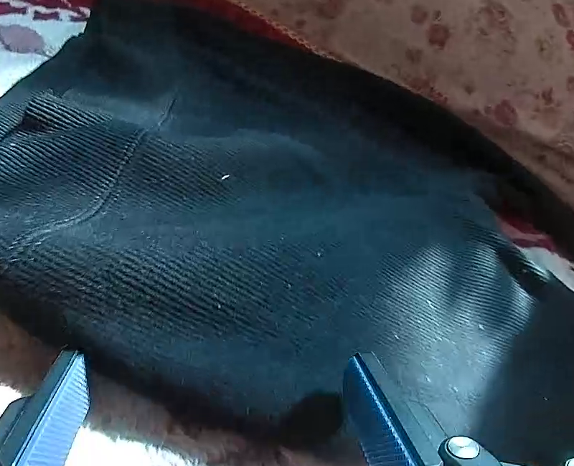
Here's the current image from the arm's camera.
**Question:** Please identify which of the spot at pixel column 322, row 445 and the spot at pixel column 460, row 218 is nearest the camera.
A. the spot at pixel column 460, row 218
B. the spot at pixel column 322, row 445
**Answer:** B. the spot at pixel column 322, row 445

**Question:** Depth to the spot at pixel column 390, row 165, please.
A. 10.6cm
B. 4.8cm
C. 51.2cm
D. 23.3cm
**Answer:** D. 23.3cm

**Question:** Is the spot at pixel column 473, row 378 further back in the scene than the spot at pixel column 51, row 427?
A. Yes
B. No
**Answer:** A. Yes

